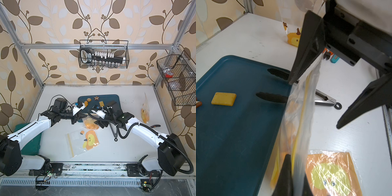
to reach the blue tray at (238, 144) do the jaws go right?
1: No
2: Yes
1
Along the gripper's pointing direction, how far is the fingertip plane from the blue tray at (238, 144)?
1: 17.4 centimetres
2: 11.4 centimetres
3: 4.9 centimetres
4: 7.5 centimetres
2
